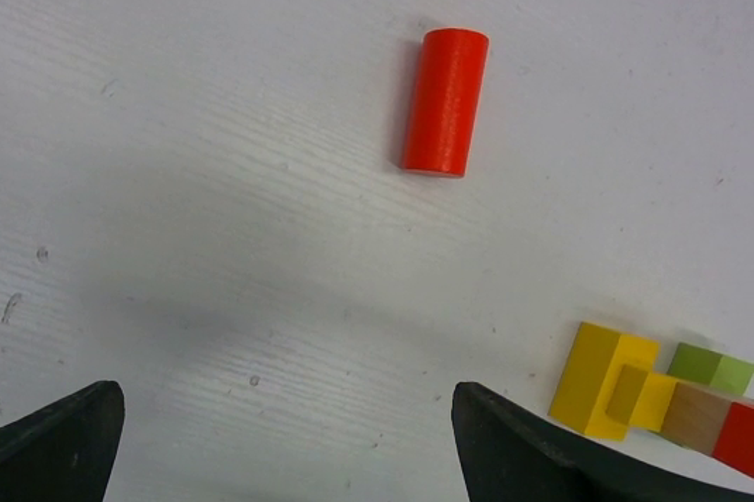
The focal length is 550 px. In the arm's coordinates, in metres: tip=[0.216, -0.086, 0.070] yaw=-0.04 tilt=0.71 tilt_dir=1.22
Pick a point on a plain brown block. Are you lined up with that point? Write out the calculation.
Plain brown block: pixel (698, 415)
Where the gripper would land if it went straight down: (240, 358)
Error right in the picture ≈ 0.186 m
Error up in the picture ≈ -0.024 m
Picture right, in the arm's axes = (cos(yaw), sin(yaw)) = (cos(-0.04), sin(-0.04)) = (0.999, -0.040)
Picture up, in the arm's axes = (-sin(yaw), cos(yaw)) = (0.040, 0.999)
Move = error right × picture right + error up × picture up = 0.186 × (0.999, -0.040) + (-0.024) × (0.040, 0.999) = (0.185, -0.031) m
Goal = tip + move = (0.216, -0.086) + (0.185, -0.031) = (0.401, -0.117) m
Length of the move = √(0.185² + (-0.031)²) = 0.188 m
Lined up (within 0.02 m)? 0.188 ≥ 0.02, so no
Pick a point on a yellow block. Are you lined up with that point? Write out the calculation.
Yellow block: pixel (606, 381)
Where the gripper would land if it went straight down: (240, 358)
Error right in the picture ≈ 0.163 m
Error up in the picture ≈ -0.015 m
Picture right, in the arm's axes = (cos(yaw), sin(yaw)) = (cos(-0.04), sin(-0.04)) = (0.999, -0.040)
Picture up, in the arm's axes = (-sin(yaw), cos(yaw)) = (0.040, 0.999)
Move = error right × picture right + error up × picture up = 0.163 × (0.999, -0.040) + (-0.015) × (0.040, 0.999) = (0.162, -0.022) m
Goal = tip + move = (0.216, -0.086) + (0.162, -0.022) = (0.378, -0.108) m
Length of the move = √(0.162² + (-0.022)²) = 0.163 m
Lined up (within 0.02 m)? 0.163 ≥ 0.02, so no
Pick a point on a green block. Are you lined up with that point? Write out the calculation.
Green block: pixel (712, 365)
Where the gripper would land if it went straight down: (240, 358)
Error right in the picture ≈ 0.231 m
Error up in the picture ≈ -0.012 m
Picture right, in the arm's axes = (cos(yaw), sin(yaw)) = (cos(-0.04), sin(-0.04)) = (0.999, -0.040)
Picture up, in the arm's axes = (-sin(yaw), cos(yaw)) = (0.040, 0.999)
Move = error right × picture right + error up × picture up = 0.231 × (0.999, -0.040) + (-0.012) × (0.040, 0.999) = (0.230, -0.021) m
Goal = tip + move = (0.216, -0.086) + (0.230, -0.021) = (0.446, -0.107) m
Length of the move = √(0.230² + (-0.021)²) = 0.231 m
Lined up (within 0.02 m)? 0.231 ≥ 0.02, so no
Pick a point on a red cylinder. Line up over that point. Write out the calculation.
Red cylinder: pixel (444, 102)
Where the gripper would land if it went straight down: (240, 358)
Error right in the picture ≈ 0.073 m
Error up in the picture ≈ 0.099 m
Picture right, in the arm's axes = (cos(yaw), sin(yaw)) = (cos(-0.04), sin(-0.04)) = (0.999, -0.040)
Picture up, in the arm's axes = (-sin(yaw), cos(yaw)) = (0.040, 0.999)
Move = error right × picture right + error up × picture up = 0.073 × (0.999, -0.040) + 0.099 × (0.040, 0.999) = (0.077, 0.096) m
Goal = tip + move = (0.216, -0.086) + (0.077, 0.096) = (0.293, 0.010) m
Length of the move = √(0.077² + 0.096²) = 0.123 m
Lined up before moving (within 0.02 m)? 0.123 ≥ 0.02, so no
